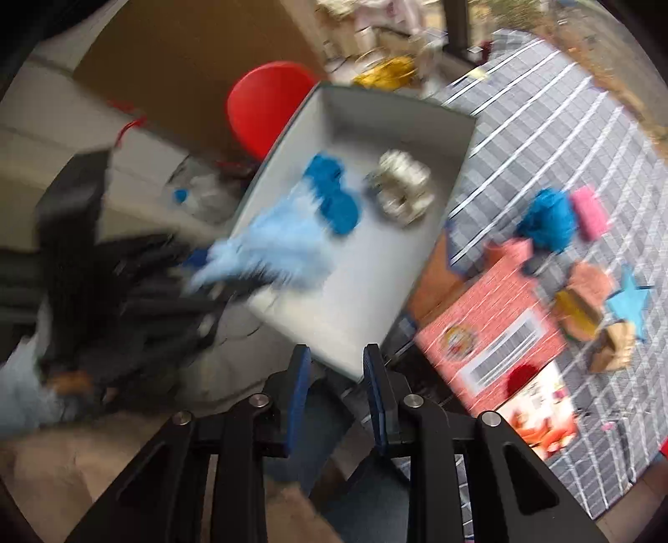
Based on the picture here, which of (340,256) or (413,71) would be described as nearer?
(340,256)

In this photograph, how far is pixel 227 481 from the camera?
4.4 centimetres

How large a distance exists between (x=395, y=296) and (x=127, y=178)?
1.154 m

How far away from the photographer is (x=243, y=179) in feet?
3.032

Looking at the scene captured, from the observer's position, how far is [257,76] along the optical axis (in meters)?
0.481

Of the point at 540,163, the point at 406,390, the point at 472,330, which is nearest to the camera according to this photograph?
the point at 406,390

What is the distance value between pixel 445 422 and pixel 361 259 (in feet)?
0.884

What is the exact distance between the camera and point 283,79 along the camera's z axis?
0.523 m

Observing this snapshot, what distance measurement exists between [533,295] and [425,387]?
0.192 metres

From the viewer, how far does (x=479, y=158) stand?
27.5cm

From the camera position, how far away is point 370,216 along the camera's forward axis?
0.321 meters

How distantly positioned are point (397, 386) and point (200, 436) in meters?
0.069

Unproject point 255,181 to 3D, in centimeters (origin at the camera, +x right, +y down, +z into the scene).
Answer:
(-9.1, -11.8, 26.6)

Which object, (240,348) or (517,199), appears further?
(240,348)

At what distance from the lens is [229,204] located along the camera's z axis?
1024 millimetres

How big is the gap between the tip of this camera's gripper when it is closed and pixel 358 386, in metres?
0.198

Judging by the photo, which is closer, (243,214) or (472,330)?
(472,330)

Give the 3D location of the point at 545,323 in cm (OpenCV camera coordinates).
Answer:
(13.3, 2.4, 12.2)

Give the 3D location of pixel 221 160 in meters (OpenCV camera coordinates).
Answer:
(-0.450, -0.488, 0.852)

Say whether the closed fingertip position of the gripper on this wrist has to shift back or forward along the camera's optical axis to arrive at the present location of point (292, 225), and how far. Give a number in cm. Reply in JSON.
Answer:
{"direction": "forward", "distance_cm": 3.4}

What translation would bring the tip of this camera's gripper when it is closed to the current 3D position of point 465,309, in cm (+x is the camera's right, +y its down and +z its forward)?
(7.9, -2.2, 1.5)

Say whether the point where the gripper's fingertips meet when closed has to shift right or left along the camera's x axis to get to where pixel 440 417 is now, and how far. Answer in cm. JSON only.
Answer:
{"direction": "right", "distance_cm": 3.0}

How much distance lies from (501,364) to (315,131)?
331 mm

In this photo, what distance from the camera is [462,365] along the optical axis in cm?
14.0

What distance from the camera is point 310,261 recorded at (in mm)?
155

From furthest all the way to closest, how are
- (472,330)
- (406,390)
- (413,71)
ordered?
(413,71), (472,330), (406,390)

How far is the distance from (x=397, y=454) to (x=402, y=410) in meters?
0.014
